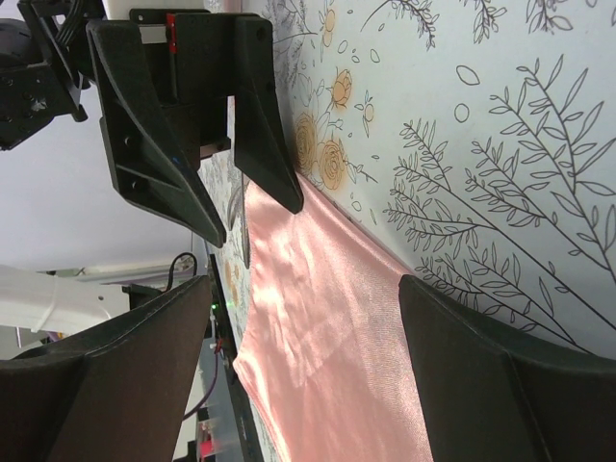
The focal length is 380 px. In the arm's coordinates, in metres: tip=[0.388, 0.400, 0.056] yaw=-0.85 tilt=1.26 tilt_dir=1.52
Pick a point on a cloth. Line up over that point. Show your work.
Cloth: pixel (323, 368)
Going straight down, the gripper lands at: (389, 273)
Error right in the image: about -0.063 m
Error up in the image: about -0.075 m
Image right, in the arm's axes = (cos(yaw), sin(yaw)) = (cos(-0.85), sin(-0.85)) = (0.660, -0.751)
Image up, in the arm's axes = (-sin(yaw), cos(yaw)) = (0.751, 0.660)
Move = error right * image right + error up * image up = -0.063 * (0.660, -0.751) + (-0.075) * (0.751, 0.660) = (-0.098, -0.002) m
Target = tip + move = (0.388, 0.400) + (-0.098, -0.002) = (0.290, 0.398) m
Length of the move = sqrt((-0.098)^2 + (-0.002)^2) = 0.098 m
Lined up before the move (within 0.02 m)? 0.098 >= 0.02, so no
